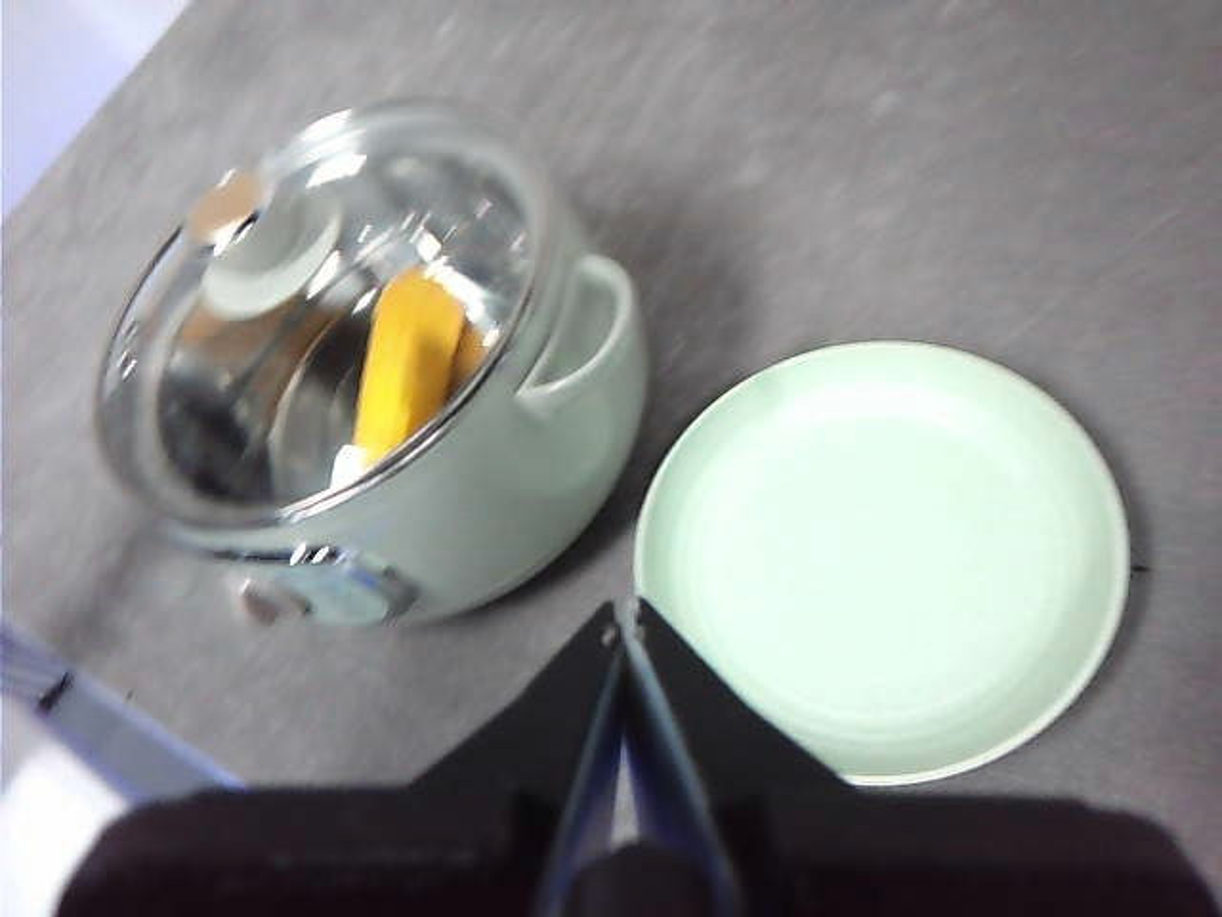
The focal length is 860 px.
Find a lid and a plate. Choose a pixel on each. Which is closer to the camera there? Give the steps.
Lid: at (333, 297), depth ≈ 49.4 cm
Plate: at (884, 535), depth ≈ 38.8 cm
Compare the depths: 38.8 < 49.4
Answer: plate
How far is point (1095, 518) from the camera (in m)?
0.345
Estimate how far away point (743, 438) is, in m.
0.430
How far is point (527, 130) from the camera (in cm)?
64.3
